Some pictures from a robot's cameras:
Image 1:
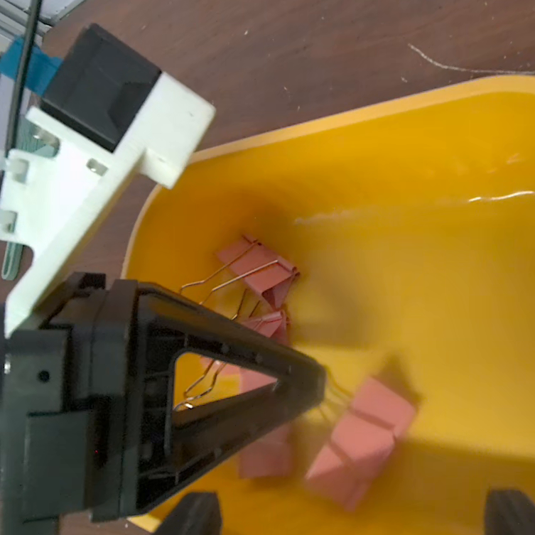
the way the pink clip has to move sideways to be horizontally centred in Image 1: left.
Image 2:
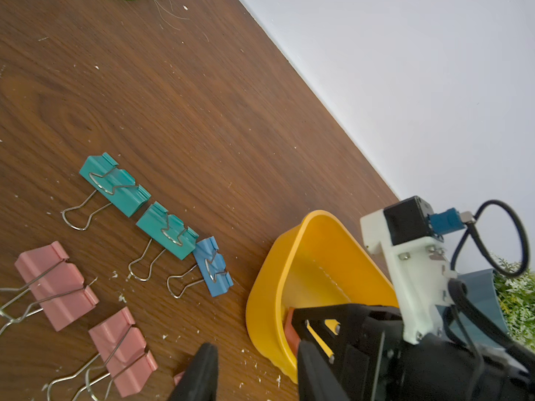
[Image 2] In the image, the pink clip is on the left.
